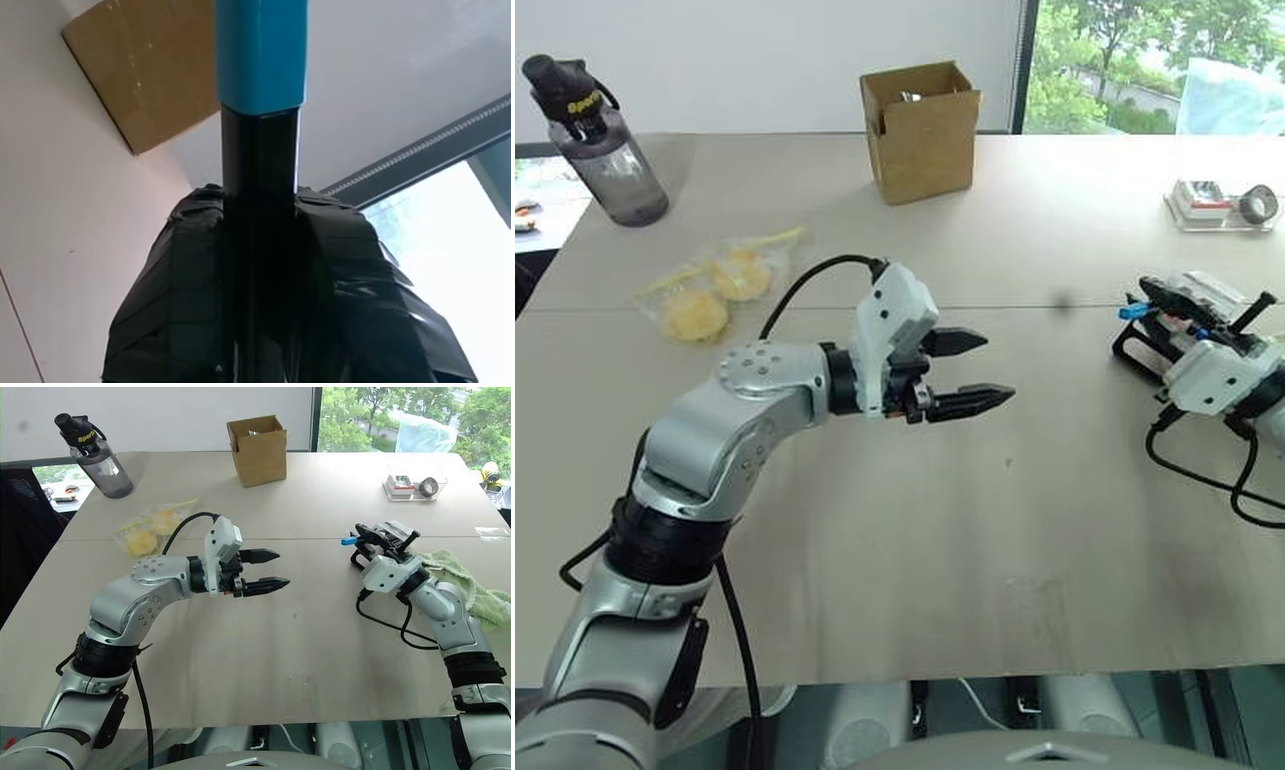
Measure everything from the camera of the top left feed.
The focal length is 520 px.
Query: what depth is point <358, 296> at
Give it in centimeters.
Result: 6.4 centimeters
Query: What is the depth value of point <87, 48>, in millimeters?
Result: 438 millimeters
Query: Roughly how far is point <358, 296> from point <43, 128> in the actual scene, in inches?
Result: 12.9 inches
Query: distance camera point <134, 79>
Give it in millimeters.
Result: 445 millimeters
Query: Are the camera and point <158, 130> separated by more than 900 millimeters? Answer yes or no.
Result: no
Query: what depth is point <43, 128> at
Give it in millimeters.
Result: 343 millimeters
